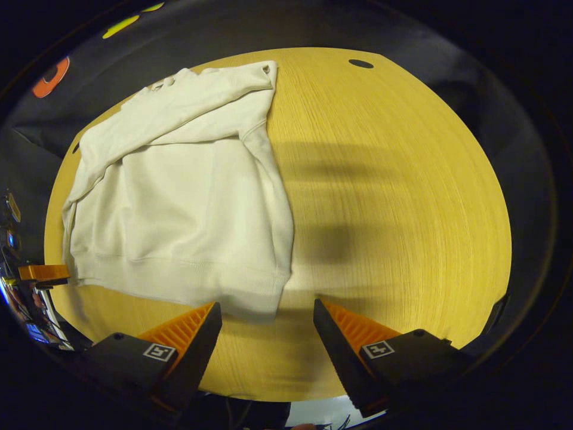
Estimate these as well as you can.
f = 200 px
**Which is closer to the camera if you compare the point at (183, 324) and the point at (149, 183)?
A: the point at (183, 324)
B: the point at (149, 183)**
A

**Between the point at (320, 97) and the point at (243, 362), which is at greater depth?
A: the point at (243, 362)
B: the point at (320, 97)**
B

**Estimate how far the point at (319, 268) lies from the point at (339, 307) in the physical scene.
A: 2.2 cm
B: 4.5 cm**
B

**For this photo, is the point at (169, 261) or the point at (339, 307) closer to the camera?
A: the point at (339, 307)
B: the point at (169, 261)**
A

